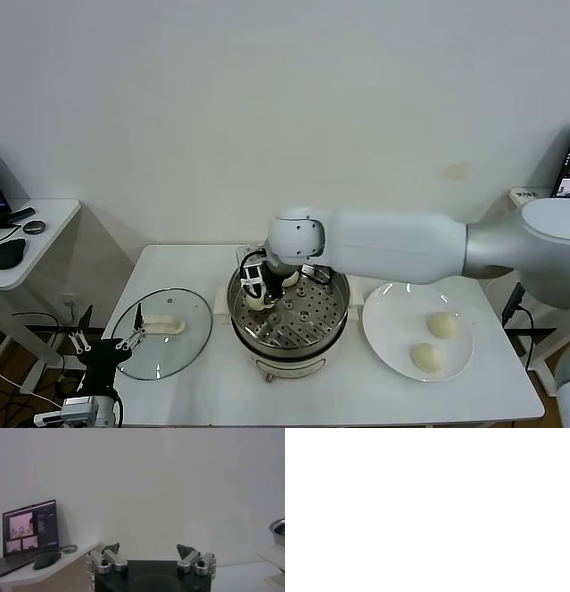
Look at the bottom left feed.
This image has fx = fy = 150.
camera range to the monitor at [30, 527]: 30 inches
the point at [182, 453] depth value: 24 inches
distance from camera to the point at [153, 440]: 25 inches
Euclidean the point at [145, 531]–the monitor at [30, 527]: 24 inches
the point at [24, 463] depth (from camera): 31 inches
